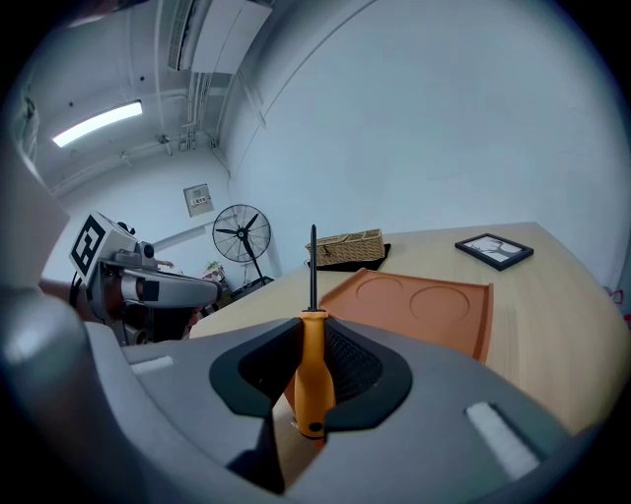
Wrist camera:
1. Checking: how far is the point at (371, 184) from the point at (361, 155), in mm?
180 millimetres
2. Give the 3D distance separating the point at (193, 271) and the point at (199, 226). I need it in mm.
826 millimetres
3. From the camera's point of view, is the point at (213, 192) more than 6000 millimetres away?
no
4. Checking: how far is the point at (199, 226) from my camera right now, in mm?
2313 millimetres
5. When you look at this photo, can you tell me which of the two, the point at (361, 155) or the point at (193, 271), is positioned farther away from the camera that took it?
the point at (193, 271)
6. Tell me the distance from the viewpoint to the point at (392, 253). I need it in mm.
537 millimetres
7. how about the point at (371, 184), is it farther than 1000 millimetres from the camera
no
